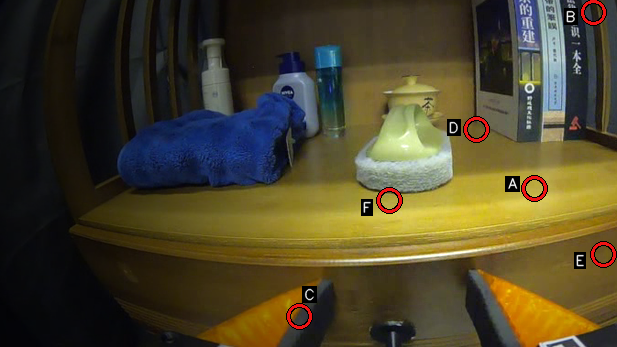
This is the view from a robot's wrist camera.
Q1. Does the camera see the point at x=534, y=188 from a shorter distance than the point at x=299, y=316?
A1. nope

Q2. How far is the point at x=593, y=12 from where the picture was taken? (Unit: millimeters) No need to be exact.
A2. 172 millimeters

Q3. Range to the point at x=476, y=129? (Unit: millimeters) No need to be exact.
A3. 369 millimeters

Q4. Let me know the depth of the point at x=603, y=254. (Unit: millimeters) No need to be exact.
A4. 112 millimeters

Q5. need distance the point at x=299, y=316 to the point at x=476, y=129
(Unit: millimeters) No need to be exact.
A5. 377 millimeters

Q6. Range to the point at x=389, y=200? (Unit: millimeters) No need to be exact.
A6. 193 millimeters

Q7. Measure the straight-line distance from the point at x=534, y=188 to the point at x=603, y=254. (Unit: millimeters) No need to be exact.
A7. 77 millimeters

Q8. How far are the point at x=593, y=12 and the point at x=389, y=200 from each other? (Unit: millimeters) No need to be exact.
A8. 349 millimeters

